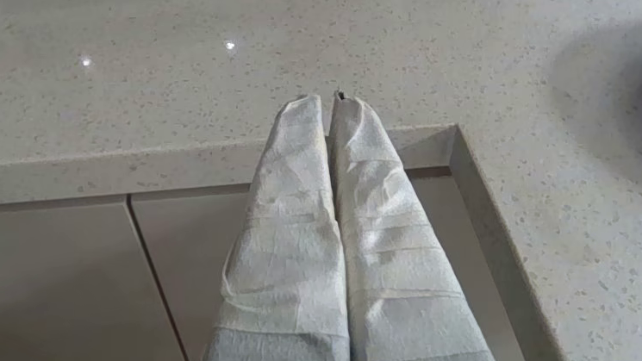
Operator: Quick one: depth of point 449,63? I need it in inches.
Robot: 14.7 in
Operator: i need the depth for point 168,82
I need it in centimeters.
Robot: 36.7 cm
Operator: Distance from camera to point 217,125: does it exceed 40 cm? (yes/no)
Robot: no
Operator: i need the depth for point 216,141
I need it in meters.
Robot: 0.321 m
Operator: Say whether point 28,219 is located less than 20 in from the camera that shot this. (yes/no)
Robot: yes
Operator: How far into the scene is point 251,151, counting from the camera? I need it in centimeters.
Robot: 31.8 cm
